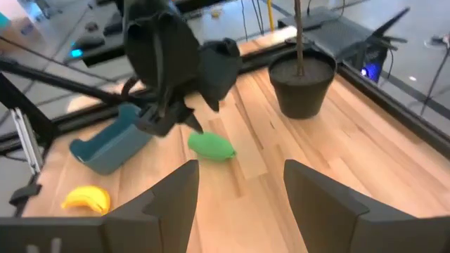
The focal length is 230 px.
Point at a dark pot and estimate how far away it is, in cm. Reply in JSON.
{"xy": [300, 91], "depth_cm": 38.9}
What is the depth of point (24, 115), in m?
0.528
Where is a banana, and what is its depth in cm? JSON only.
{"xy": [89, 196], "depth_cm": 39.6}
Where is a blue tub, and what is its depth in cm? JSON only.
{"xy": [103, 152], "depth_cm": 42.4}
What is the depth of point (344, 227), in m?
0.063
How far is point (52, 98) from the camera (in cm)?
245.0
